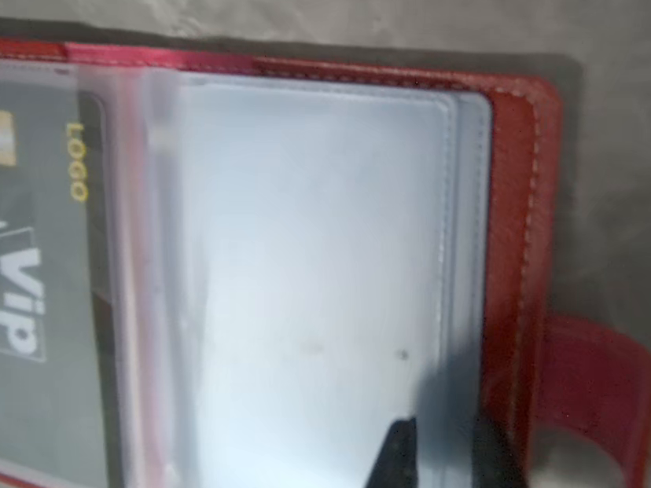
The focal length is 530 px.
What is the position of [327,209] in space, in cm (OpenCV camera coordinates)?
(0.1, -0.7, 10.5)

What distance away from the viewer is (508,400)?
0.331ft

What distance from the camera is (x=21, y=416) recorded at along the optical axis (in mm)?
152

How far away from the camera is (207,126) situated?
0.111 metres

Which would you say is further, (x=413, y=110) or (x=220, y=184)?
(x=220, y=184)

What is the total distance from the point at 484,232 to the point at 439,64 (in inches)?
1.16

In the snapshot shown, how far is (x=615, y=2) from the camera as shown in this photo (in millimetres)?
74

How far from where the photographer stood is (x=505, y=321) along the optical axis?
97mm

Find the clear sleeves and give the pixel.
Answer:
(304, 261)

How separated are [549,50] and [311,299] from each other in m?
0.064

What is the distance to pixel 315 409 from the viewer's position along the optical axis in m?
0.119

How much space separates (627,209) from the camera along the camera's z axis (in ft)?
0.276

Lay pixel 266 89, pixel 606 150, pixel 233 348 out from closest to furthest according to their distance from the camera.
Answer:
pixel 606 150, pixel 266 89, pixel 233 348

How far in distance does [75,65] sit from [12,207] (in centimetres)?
3.5

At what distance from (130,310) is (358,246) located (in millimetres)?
55

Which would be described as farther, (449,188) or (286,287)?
(286,287)

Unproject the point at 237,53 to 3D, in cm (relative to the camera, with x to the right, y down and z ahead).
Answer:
(-1.7, -3.6, 10.6)

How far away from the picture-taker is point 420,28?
8.9cm
